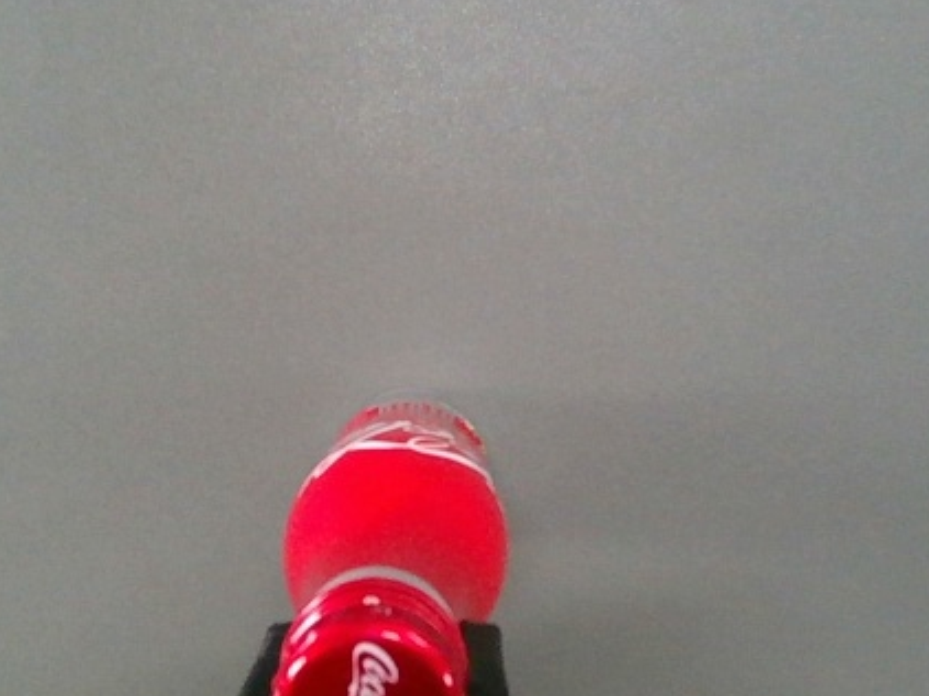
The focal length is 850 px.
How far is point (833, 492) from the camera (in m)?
0.306
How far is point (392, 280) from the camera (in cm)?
30.0
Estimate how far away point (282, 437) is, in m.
0.306
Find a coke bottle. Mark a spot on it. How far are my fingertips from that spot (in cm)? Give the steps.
Where the fingertips would meet: at (372, 671), depth ≈ 15.5 cm
Coke bottle: at (395, 538), depth ≈ 16.0 cm
Ahead = object depth - fingertip depth = 16.0 - 15.5 = 0.5 cm
Right of the fingertips ≈ 0.4 cm
Down from the fingertips ≈ -2.4 cm
Total distance = √(ahead² + right² + down²) = √(0.5² + 0.4² + (-2.4)²) = 2.5 cm
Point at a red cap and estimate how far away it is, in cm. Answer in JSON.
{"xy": [375, 670], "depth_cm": 11.8}
